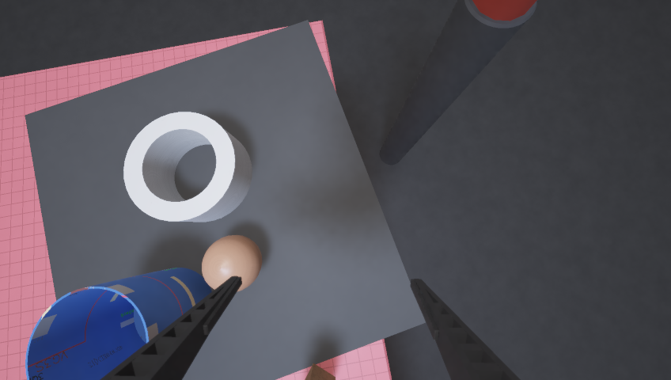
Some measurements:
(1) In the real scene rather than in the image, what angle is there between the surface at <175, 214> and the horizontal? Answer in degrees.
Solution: Approximately 0°
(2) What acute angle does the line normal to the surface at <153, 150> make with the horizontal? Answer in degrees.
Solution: Approximately 0°
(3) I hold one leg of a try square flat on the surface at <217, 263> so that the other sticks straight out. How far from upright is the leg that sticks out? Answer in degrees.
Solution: Approximately 9°
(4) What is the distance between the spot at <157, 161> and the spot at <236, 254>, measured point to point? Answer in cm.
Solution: Approximately 14.2 centimeters
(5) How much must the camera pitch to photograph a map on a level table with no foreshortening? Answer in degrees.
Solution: Approximately 9°
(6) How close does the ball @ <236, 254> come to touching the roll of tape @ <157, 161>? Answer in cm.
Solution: Approximately 2.7 centimeters
